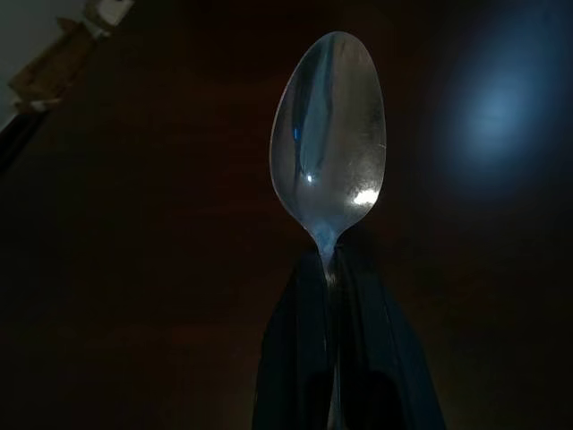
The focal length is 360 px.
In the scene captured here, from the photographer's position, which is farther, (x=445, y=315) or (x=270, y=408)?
(x=445, y=315)

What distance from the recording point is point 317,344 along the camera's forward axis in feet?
0.228

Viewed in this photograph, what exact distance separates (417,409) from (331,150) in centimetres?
7.6

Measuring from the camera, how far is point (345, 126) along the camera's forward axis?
0.116m

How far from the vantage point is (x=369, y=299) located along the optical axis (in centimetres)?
7.8

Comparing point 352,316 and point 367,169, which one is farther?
point 367,169

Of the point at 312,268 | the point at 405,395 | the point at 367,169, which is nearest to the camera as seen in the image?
the point at 405,395

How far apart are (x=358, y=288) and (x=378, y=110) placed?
0.067 m

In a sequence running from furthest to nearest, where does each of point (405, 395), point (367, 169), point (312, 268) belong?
point (367, 169), point (312, 268), point (405, 395)

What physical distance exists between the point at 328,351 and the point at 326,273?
2.5 centimetres

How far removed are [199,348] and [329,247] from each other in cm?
7.7

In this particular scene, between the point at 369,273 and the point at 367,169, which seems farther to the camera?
the point at 367,169

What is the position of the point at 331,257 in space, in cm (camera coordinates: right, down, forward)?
(1.3, 1.3, 10.5)

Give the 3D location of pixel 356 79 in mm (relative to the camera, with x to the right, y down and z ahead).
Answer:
(23, -42, 117)

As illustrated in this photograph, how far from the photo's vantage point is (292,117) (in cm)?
11.6

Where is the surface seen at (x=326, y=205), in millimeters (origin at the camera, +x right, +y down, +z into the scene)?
(13, -2, 116)

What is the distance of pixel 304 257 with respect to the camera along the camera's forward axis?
92mm

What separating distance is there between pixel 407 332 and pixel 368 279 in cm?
1.4

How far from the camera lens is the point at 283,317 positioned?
0.077 meters

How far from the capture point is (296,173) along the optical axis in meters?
0.116

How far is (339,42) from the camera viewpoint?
11.7cm

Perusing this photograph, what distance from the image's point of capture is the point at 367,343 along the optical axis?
0.227 feet

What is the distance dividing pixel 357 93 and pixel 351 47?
15 mm
